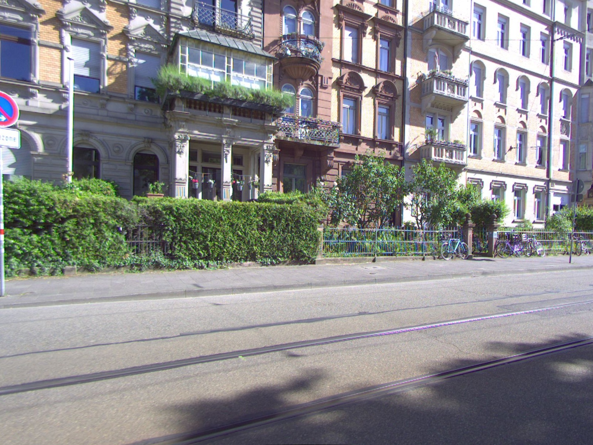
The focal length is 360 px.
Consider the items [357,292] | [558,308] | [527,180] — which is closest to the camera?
[558,308]

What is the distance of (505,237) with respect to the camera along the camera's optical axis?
54.2 ft

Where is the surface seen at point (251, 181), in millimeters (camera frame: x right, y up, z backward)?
(-2054, 1765, -16682)

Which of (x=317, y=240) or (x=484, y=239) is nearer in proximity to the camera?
(x=317, y=240)

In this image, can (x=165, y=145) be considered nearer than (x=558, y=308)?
No

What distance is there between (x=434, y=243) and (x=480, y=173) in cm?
1285

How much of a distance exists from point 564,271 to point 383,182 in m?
7.08

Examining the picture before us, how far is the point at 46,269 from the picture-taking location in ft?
29.3

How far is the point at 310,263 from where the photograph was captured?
11.9 meters

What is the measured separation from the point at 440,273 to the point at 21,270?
11124 mm

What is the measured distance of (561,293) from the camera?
316 inches

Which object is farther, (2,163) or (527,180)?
(527,180)

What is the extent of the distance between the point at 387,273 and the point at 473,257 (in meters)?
6.53

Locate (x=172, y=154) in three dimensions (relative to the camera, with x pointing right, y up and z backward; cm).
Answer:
(-518, 273, -1555)

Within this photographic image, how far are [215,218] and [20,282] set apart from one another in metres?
4.66

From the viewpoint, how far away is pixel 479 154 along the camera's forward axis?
2449 centimetres

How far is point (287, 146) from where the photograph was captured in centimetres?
1828

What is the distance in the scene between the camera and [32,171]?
45.3 feet

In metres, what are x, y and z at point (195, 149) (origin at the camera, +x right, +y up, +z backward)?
(-4.41, 3.09, -16.27)

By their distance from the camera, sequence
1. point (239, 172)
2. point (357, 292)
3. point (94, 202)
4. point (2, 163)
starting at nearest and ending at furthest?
point (357, 292)
point (94, 202)
point (2, 163)
point (239, 172)

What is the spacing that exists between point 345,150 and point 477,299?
43.9 feet

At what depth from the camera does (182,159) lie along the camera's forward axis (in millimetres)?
14157

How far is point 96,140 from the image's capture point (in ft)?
48.2
